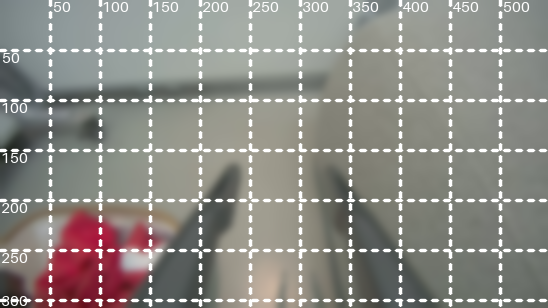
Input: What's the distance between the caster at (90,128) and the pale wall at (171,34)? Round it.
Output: The distance separating the caster at (90,128) and the pale wall at (171,34) is roughly 33 cm.
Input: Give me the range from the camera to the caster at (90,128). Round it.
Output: Looking through the camera, the caster at (90,128) is about 55 cm away.
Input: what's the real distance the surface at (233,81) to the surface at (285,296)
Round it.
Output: The actual distance between the surface at (233,81) and the surface at (285,296) is close to 54 cm.
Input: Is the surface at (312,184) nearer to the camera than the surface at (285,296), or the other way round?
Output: In this photo, of the surface at (285,296) and the surface at (312,184), the one closer to the camera is the surface at (285,296).
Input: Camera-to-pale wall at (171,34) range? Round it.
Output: The distance between the lens and the pale wall at (171,34) is 50 cm.
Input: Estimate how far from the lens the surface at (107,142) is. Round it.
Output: The range from the camera to the surface at (107,142) is 58 cm.
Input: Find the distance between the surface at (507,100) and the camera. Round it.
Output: The z-distance from the camera to the surface at (507,100) is 13 cm.
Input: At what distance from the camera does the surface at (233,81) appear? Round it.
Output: Along the camera's viewing axis, the surface at (233,81) is 62 cm out.
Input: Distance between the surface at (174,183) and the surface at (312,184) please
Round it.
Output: Going straight from the surface at (174,183) to the surface at (312,184) covers 33 cm.
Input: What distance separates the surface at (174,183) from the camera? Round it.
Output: From the viewpoint of this photo, the surface at (174,183) is 50 cm away.
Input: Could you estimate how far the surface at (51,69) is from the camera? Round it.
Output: Along the camera's viewing axis, the surface at (51,69) is 55 cm out.
